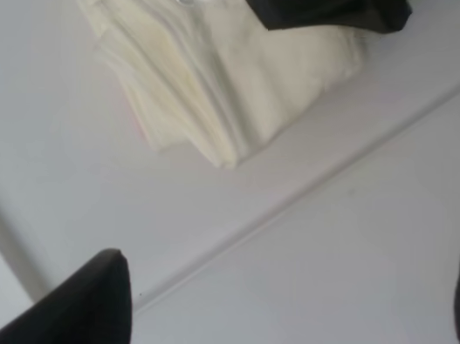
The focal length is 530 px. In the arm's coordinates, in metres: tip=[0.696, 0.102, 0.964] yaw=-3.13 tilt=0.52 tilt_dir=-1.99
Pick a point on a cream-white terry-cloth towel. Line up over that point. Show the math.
Cream-white terry-cloth towel: at (212, 80)
Going straight down, the gripper lands at: (196, 206)
Error right in the picture ≈ 0.001 m
Error up in the picture ≈ 0.069 m
Picture right, in the arm's axes = (cos(yaw), sin(yaw)) = (cos(-3.13), sin(-3.13)) = (-1.000, -0.012)
Picture up, in the arm's axes = (-sin(yaw), cos(yaw)) = (0.012, -1.000)
Move = error right × picture right + error up × picture up = 0.001 × (-1.000, -0.012) + 0.069 × (0.012, -1.000) = (0.000, -0.069) m
New position = tip + move = (0.696, 0.102) + (0.000, -0.069) = (0.696, 0.033) m
Length of the move = √(0.000² + (-0.069)²) = 0.069 m
Lined up before moving (within 0.02 m)? 0.069 ≥ 0.02, so no
